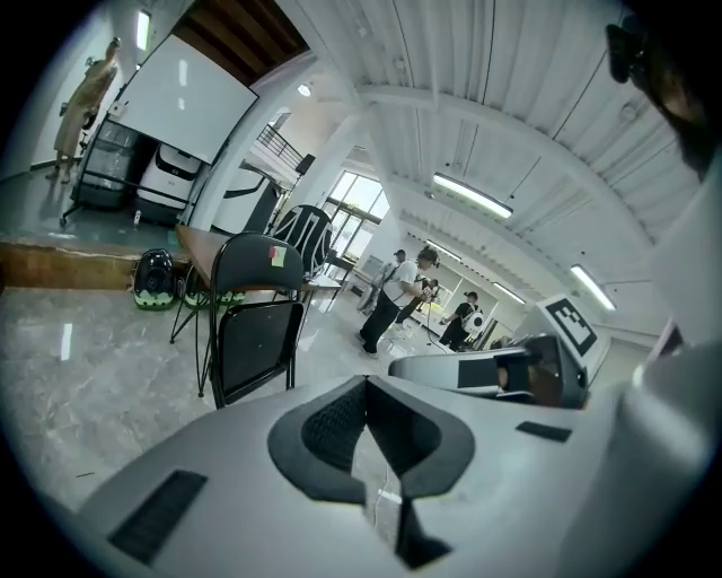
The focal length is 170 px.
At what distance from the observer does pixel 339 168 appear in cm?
196.2

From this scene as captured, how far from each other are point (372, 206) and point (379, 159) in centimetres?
242.6

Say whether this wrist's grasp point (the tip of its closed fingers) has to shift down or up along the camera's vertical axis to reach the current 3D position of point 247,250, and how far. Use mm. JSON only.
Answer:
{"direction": "up", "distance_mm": 188}

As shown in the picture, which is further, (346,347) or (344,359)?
(346,347)

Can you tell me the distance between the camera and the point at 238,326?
485 mm

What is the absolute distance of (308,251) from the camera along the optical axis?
36.06 inches

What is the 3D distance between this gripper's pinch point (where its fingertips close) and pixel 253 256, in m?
0.590

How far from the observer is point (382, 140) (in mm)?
2253

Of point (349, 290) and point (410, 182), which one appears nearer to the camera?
point (410, 182)

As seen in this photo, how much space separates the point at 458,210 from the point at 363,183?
352.8cm

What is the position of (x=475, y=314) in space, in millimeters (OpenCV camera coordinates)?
(2067, 437, 2819)

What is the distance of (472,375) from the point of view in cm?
9.9

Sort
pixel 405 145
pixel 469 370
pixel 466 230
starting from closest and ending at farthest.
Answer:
pixel 469 370
pixel 405 145
pixel 466 230

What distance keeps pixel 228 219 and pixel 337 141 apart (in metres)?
1.633

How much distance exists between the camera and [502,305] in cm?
428.8

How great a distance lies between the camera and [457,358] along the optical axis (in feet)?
0.349

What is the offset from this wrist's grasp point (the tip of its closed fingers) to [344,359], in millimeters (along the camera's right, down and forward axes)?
(-216, 699, 1672)

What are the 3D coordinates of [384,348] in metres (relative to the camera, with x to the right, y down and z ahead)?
(0.327, 0.924, 2.647)

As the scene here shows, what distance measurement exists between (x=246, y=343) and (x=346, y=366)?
1.315 meters

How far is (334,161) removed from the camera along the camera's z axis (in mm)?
1835

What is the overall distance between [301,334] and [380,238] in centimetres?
404.0

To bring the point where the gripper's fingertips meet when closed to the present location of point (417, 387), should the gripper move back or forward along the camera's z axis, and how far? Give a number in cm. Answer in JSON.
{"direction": "back", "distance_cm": 2.4}

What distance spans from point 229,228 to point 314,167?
1.263m

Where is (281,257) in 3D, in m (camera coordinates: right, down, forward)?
(-0.335, -0.134, 0.650)

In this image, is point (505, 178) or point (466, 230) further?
point (466, 230)

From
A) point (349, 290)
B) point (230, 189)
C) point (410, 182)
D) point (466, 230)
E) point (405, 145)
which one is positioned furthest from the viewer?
point (349, 290)

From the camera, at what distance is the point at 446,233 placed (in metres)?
4.380
